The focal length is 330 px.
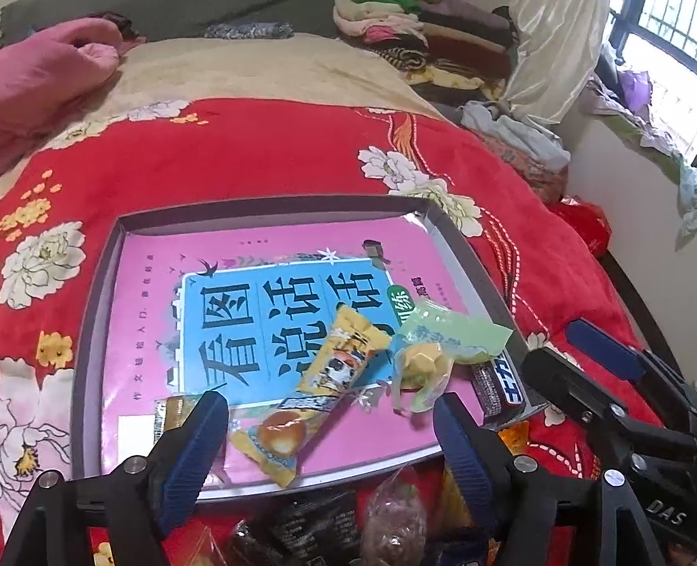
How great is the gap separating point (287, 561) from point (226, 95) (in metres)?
0.709

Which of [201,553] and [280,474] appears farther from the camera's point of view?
[280,474]

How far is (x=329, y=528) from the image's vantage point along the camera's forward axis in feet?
0.447

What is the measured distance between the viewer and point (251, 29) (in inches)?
48.47

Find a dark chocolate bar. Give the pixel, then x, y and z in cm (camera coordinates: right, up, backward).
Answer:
(500, 379), at (10.7, -6.6, -20.8)

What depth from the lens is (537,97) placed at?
1.263 m

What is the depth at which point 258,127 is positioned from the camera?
1.442 ft

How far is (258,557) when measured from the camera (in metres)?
0.122

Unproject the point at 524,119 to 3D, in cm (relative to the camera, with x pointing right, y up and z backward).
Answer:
(78.8, 74.3, -120.4)

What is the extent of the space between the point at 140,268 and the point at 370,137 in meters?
0.382

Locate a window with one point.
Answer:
(691, 74)

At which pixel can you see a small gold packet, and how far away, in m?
[174,412], 0.151 m

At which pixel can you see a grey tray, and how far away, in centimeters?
(96,316), 18.3 centimeters

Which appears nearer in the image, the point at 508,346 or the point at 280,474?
the point at 280,474

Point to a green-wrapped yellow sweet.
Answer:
(440, 344)

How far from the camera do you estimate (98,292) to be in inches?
7.57

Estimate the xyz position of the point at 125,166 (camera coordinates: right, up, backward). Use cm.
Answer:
(-27.5, 15.2, -32.9)

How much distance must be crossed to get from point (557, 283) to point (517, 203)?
0.486ft

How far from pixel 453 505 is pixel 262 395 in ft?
0.439

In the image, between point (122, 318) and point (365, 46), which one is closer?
point (122, 318)

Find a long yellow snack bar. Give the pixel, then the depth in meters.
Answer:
[325,388], 0.178 meters

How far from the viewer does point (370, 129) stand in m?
0.503

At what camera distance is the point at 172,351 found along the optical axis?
20.1 centimetres
